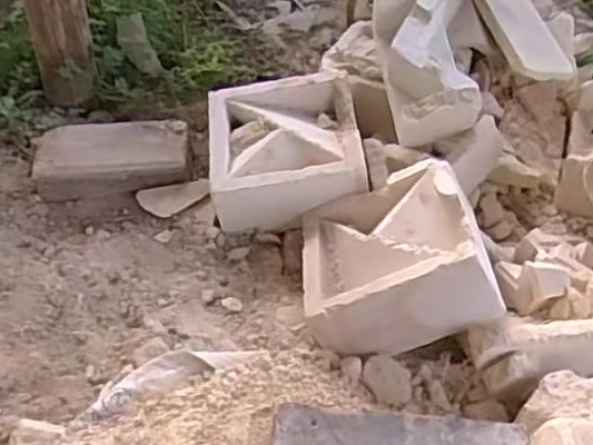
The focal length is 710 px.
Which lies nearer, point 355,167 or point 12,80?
point 355,167

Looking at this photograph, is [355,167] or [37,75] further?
[37,75]

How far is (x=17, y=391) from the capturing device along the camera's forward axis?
804mm

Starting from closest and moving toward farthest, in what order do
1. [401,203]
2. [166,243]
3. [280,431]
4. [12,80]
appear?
[280,431], [401,203], [166,243], [12,80]

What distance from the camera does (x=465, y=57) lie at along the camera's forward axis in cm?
111.6

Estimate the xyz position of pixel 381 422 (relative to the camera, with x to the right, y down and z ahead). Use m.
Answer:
(0.082, 0.194, 0.687)

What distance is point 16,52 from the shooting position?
119.3 cm

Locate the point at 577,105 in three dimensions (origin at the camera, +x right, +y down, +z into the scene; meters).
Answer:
(0.435, -0.181, 1.084)

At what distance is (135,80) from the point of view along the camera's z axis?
3.846 ft

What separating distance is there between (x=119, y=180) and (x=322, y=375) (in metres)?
0.421

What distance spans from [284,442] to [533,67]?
0.678 meters

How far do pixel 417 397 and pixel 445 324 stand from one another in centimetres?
8.6

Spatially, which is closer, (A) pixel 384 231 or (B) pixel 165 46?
(A) pixel 384 231

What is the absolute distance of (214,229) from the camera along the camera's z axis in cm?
94.8

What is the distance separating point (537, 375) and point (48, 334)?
0.565m

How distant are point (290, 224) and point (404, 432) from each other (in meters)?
0.344

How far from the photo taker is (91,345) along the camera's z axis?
0.838 m

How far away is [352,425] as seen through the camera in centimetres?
68.5

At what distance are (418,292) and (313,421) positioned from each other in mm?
177

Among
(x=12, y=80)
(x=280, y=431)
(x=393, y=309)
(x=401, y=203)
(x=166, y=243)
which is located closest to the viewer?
(x=280, y=431)

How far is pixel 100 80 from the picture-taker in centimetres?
112.1

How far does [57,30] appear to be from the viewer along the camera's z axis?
1062 mm

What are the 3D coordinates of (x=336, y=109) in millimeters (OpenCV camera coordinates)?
(56, -159, 993)
